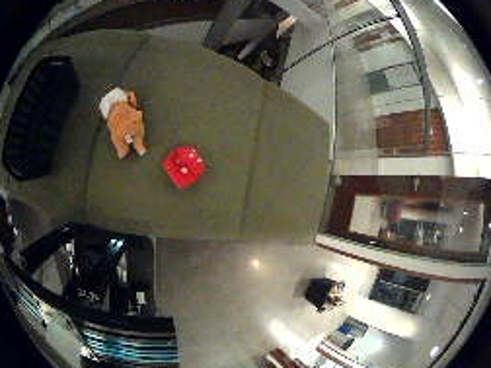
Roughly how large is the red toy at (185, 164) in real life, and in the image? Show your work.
True span ≈ 10.0 cm
Edge pixels: (170, 175), (200, 155)
Span in pixels = √((200 − 170)² + (175 − 155)²) = 36 px
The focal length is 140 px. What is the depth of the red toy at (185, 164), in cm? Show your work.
Depth = focal length × true span / span in pixels = 140 × 10.0 / 36 = 38.9 cm
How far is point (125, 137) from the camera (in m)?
0.30
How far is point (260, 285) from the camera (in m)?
1.18
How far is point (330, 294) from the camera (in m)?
1.28
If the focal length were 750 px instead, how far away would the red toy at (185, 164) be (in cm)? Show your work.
Depth = focal length × true span / span in pixels = 750 × 10.0 / 36 = 208.3 cm
